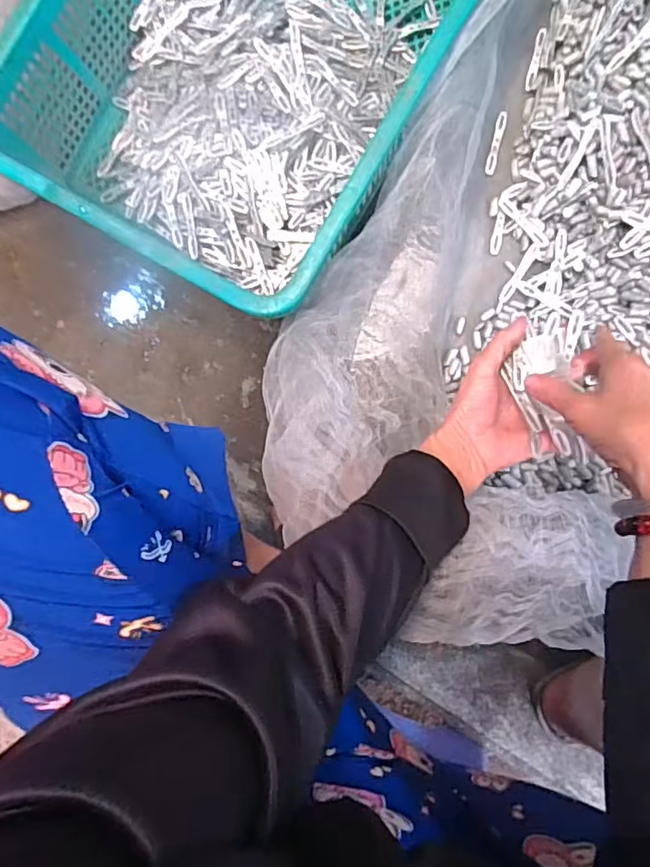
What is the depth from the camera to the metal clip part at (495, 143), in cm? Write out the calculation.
Edges: (504, 111), (488, 176)
Physical span parallel to the image plane ≈ 7.1 cm
Span in pixels = √((504 − 488)² + (176 − 111)²) = 67 px
Focal length ≈ 550 px
Distance from the camera = focal length × physical span / span in pixels = 550 × 7.1 / 67 = 58.3 cm
